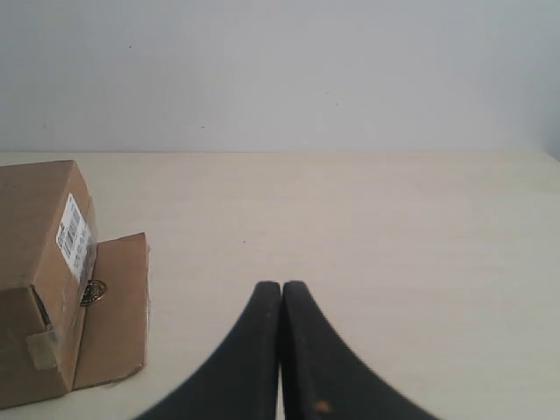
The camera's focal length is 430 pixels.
Estimate how far from the lens the point @ [92, 291] is. (Unit: inches) Roughly is fine.
=> about 16 in
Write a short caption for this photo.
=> Cardboard box on a mostly bare table
Please tell me the depth of the white label @ [72, 235] as seen from the camera. (Unit: inches) Roughly is fine.
=> about 14 in
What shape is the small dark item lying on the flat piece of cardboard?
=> Round
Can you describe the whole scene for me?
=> A brown cardboard box with an open flap sits at the left edge of a pale, mostly empty surface, with a plain light wall behind it. A small round dark object lies on the flap beside the box. The dark jaws of a gripper reach in from the bottom of the view.
